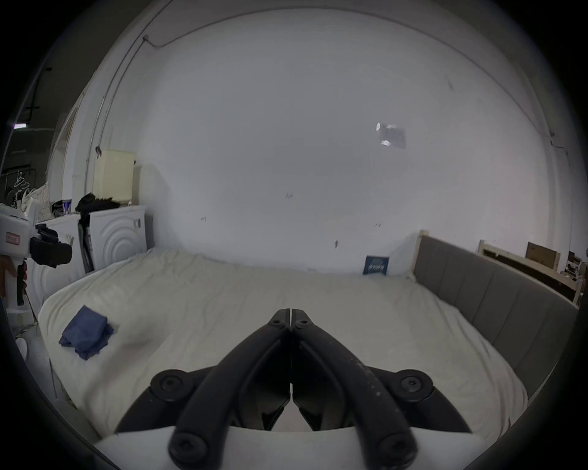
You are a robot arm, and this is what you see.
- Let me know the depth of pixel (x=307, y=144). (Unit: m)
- Roughly 1.027 m from the viewpoint.
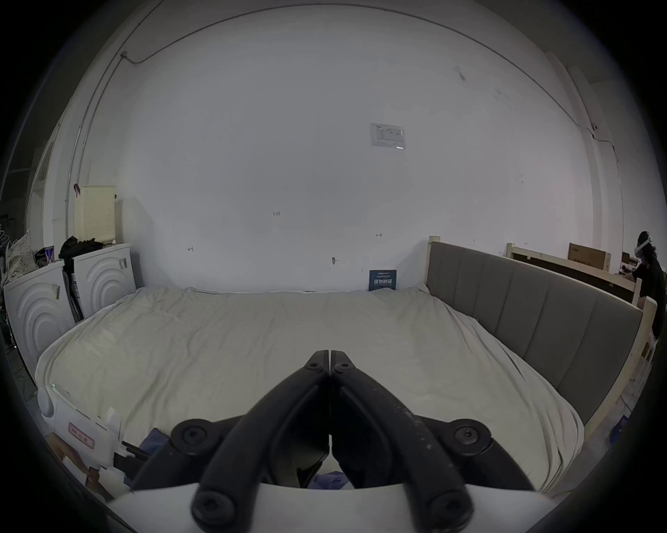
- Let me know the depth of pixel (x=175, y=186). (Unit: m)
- Roughly 1.007 m from the viewpoint.
